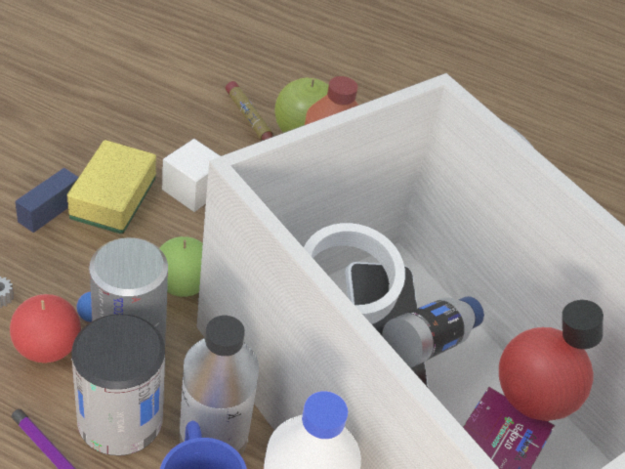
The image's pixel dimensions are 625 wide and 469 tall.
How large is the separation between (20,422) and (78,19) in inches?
24.09

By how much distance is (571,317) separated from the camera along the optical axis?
75.9cm

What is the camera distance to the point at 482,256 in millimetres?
925

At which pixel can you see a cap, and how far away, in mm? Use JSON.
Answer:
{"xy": [582, 323], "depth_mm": 752}

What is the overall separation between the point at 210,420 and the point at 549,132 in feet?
2.119

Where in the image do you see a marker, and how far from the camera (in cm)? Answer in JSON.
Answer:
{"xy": [248, 110], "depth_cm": 113.5}

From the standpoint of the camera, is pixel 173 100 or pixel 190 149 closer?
pixel 190 149

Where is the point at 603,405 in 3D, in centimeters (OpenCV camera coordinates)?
(26.3, 15.4, 86.0)

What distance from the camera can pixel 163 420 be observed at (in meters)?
0.850

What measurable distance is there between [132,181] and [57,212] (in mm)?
85

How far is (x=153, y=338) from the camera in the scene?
30.49 inches

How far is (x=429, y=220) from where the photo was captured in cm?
97.5

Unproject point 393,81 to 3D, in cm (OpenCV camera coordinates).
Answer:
(10.5, -19.9, 123.7)

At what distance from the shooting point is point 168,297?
945 mm

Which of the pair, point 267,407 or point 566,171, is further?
point 566,171

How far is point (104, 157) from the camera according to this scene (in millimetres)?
1016

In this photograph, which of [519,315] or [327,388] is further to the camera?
[519,315]

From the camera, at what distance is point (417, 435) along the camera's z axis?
651 millimetres

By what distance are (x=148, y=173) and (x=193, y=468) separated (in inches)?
14.91
